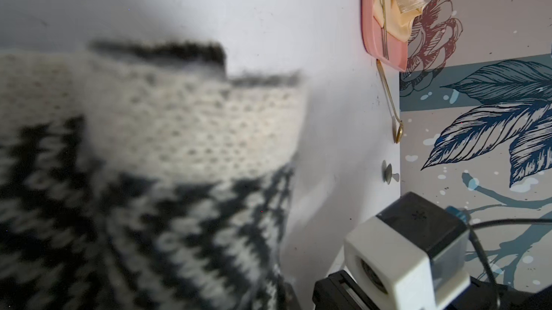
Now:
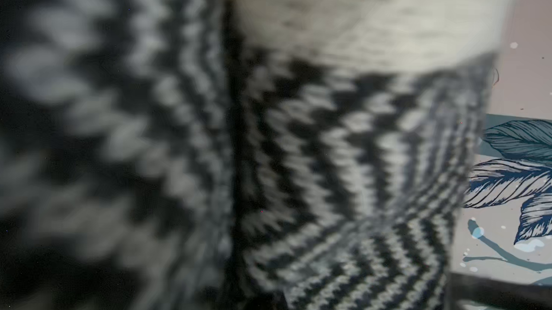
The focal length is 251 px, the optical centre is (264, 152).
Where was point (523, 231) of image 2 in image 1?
[516, 172]
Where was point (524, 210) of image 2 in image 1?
[512, 152]
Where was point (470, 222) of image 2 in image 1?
[464, 175]
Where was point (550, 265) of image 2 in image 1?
[548, 200]
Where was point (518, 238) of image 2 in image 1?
[512, 180]
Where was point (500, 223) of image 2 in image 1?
[492, 170]
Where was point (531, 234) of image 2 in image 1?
[524, 174]
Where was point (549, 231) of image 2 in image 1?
[541, 167]
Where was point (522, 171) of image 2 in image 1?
[502, 114]
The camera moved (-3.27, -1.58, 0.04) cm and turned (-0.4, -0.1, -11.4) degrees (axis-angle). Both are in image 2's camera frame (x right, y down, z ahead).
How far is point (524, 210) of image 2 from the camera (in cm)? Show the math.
Match in image 1: (512, 152)
Lens distortion: small
With the camera's turn undone = (512, 152) rotated by (0.4, 0.1, 11.4) degrees = (508, 199)
Parallax in x = 508 - 524 = -16 px
Pixels from centre = 508 - 264 = 244 px
Depth = (focal length * move right - pixels from centre * move ahead) / parallax = (251 * (-3.27) - 244 * 0.04) / (-16) = (-820.77 - 9.76) / (-16) = -830.53 / (-16) = 51.9 cm
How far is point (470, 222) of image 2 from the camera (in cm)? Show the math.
Match in image 1: (464, 175)
Lens distortion: small
With the camera's turn undone = (464, 175) rotated by (0.4, 0.1, 11.4) degrees = (456, 212)
Parallax in x = 456 - 470 = -14 px
Pixels from centre = 456 - 264 = 192 px
Depth = (focal length * move right - pixels from centre * move ahead) / parallax = (251 * (-3.27) - 192 * 0.04) / (-14) = (-820.77 - 7.68) / (-14) = -828.45 / (-14) = 59.2 cm
